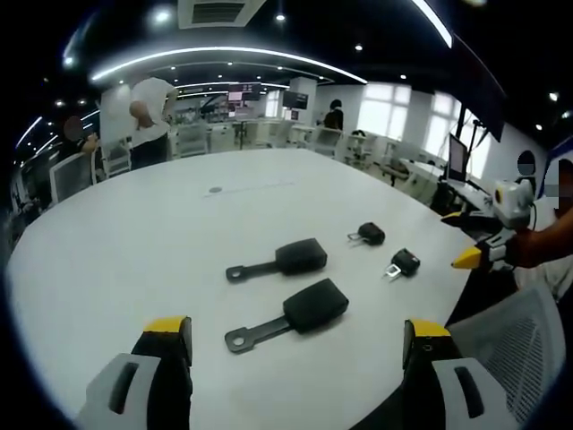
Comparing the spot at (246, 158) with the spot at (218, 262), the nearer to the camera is the spot at (218, 262).
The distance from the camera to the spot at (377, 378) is 0.155 meters.
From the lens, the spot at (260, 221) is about 0.396 meters away.
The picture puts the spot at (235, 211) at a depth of 0.417 meters.
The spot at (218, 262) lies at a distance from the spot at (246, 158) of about 0.697 meters.
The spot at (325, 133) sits 3.014 meters from the camera.
